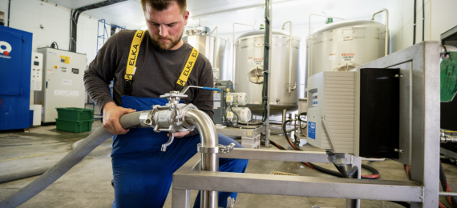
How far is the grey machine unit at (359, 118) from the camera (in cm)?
70.5
